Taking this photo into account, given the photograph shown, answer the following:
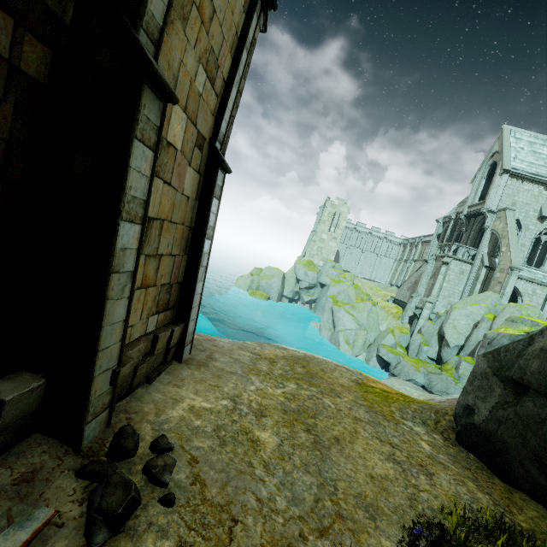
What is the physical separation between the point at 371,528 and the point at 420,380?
2121cm

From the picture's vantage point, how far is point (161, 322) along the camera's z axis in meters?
6.96

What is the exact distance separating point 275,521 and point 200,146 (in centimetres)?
777

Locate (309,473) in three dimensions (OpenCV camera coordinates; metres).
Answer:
(0.73, 4.04, 5.51)

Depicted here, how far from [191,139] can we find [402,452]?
941 centimetres

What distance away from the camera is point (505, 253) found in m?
25.0

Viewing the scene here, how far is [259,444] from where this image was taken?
19.3 ft

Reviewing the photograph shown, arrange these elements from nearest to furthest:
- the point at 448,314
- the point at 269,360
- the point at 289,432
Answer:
the point at 289,432
the point at 269,360
the point at 448,314

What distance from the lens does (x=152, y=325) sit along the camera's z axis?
6.53 meters

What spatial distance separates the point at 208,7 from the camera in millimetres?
5559

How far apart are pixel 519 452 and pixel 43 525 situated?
940 centimetres

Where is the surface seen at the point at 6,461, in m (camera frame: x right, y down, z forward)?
(-3.55, 2.49, 3.64)

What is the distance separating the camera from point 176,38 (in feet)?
16.1

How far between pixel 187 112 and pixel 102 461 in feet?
21.4

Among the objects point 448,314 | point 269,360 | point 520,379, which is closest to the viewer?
point 520,379

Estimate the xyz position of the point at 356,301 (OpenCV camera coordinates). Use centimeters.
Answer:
(996, 332, 3269)

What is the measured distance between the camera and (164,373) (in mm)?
7086

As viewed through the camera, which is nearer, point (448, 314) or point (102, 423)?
point (102, 423)

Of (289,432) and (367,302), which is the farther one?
(367,302)

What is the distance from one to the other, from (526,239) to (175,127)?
35848mm

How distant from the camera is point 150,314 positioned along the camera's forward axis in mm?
6320

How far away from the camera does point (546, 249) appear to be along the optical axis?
30.9m

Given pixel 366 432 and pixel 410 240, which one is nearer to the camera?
pixel 366 432
